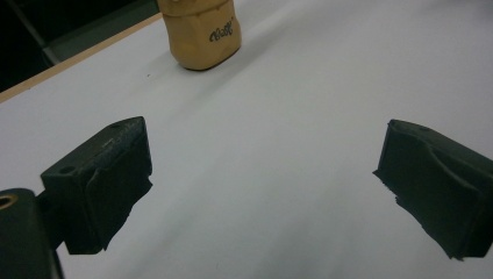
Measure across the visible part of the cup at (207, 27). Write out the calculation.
Physical span ≈ 7.7 cm
Opposite edges: (169, 38), (238, 20)
Apparent span = √((238 − 169)² + (38 − 20)²) = 71 px
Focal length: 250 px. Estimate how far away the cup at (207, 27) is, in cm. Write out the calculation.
Distance = focal length × physical span / apparent span = 250 × 7.7 / 71 = 27.1 cm
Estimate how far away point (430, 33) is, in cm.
26.0
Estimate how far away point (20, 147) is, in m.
0.241
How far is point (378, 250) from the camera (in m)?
0.124
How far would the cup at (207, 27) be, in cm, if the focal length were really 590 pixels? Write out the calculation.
Distance = focal length × physical span / apparent span = 590 × 7.7 / 71 = 64.0 cm
